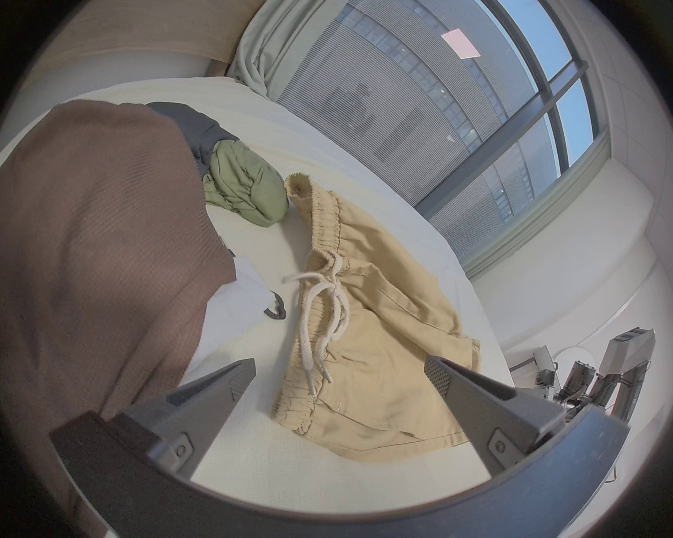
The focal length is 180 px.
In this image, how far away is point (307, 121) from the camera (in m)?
0.910

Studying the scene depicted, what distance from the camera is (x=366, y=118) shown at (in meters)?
0.913

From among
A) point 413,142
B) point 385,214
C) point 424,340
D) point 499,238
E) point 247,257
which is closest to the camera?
point 247,257

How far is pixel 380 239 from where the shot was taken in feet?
0.624

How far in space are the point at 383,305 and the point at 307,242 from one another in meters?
0.125

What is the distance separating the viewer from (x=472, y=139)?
37.87 inches

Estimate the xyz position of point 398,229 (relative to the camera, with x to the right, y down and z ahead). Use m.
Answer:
(0.186, -0.126, 0.539)

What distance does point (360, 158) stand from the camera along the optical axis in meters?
1.113

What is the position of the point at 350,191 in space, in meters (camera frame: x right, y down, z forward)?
(0.033, -0.212, 0.461)

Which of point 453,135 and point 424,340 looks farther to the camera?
point 453,135

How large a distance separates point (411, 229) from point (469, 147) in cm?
107.4

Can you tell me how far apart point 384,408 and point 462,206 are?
1627 millimetres

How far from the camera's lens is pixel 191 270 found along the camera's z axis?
0.097m

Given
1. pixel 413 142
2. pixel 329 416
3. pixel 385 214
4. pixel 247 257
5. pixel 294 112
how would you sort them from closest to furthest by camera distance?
pixel 329 416 → pixel 247 257 → pixel 385 214 → pixel 294 112 → pixel 413 142

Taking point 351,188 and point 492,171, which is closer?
point 351,188

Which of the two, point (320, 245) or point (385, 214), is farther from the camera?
point (385, 214)

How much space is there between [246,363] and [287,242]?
157mm

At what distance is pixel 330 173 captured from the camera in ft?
1.475

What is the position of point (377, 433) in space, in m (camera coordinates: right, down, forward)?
(0.038, 0.159, 0.138)

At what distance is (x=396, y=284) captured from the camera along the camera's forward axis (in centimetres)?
20.7

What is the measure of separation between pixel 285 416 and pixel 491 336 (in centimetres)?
100.7

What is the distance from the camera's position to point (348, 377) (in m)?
0.160

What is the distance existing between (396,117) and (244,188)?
123.0cm
